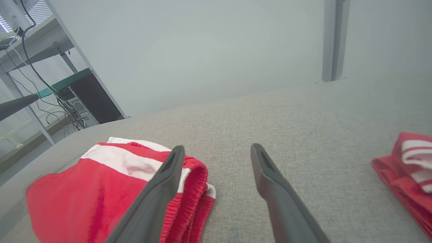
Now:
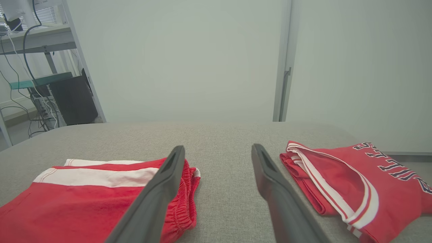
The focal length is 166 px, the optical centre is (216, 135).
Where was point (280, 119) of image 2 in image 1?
[333, 75]
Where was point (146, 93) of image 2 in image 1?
[154, 76]
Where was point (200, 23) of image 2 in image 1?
out of view
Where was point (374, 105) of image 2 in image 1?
out of view
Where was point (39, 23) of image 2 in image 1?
[33, 23]
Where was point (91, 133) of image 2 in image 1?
[90, 141]
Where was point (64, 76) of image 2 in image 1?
[82, 73]
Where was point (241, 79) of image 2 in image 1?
[269, 27]
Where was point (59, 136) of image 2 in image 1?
[62, 148]
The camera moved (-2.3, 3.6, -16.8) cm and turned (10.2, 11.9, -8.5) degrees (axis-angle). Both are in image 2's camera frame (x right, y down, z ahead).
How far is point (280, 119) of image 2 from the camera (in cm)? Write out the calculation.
Match in image 1: (333, 75)
Lens distortion: small
Corrected for the turn = (333, 75) rotated by (-10.2, -11.9, 8.5) degrees = (289, 124)
Disparity in x = 289 − 280 = 9 px, too small to triangulate
Depth ≈ 84.8 cm
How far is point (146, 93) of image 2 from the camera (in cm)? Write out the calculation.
Match in image 1: (154, 76)
Lens distortion: small
Corrected for the turn = (154, 76) rotated by (-10.2, -11.9, 8.5) degrees = (124, 92)
Disparity in x = 124 − 146 = -22 px
Pixels from centre = 124 − 216 = -92 px
Depth = (focal length × move right − pixels from centre × move ahead) ÷ disparity = (166 × (-2.3) − (-92) × (-16.8)) ÷ (-22) = (-381.8 − 1545.6) ÷ (-22) = -1927.4 ÷ (-22) = 87.6 cm
